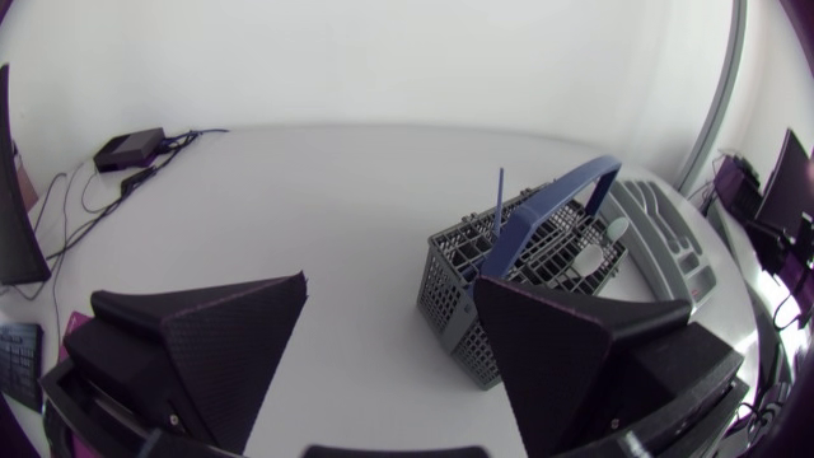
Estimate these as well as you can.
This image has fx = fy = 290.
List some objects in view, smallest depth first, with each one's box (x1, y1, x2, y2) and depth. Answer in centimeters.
- white plastic spoon: [549, 244, 604, 288]; 23.3 cm
- white plastic spoon: [605, 216, 630, 246]; 27.1 cm
- gray dishwasher cutlery basket: [417, 156, 626, 389]; 29.5 cm

